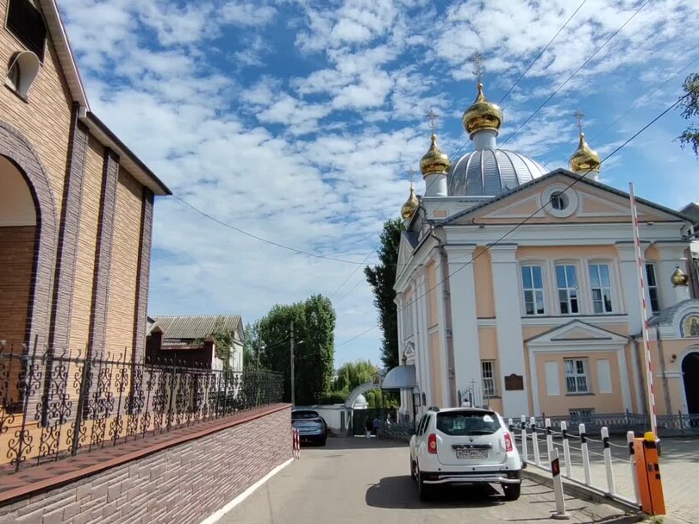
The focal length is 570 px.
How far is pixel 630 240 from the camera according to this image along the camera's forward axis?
76.7 feet

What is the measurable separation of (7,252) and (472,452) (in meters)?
8.67

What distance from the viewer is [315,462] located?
16.6 m

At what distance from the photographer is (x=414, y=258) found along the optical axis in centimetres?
2863

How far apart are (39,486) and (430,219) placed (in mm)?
22676

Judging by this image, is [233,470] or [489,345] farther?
[489,345]

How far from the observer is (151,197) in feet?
51.3

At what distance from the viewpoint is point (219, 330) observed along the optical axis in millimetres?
51726

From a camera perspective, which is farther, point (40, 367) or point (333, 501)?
point (333, 501)

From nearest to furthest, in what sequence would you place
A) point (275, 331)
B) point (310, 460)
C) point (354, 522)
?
point (354, 522) → point (310, 460) → point (275, 331)

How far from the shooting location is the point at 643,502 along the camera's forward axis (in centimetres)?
745

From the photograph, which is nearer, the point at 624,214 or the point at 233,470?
the point at 233,470

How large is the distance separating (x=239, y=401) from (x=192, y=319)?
46.2 meters

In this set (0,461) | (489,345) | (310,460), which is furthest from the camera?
(489,345)

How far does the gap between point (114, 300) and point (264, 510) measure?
675 cm

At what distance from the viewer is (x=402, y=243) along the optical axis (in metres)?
33.2

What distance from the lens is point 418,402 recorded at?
2850 cm

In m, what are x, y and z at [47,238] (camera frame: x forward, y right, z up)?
(10.31, -5.39, 0.42)

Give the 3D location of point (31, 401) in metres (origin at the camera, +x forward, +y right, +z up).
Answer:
(8.90, -4.91, -2.15)

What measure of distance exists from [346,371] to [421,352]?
32388mm

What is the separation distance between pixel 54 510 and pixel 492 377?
779 inches

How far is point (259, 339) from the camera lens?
54.2m

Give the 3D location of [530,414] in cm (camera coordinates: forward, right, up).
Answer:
(2152, 696, -584)
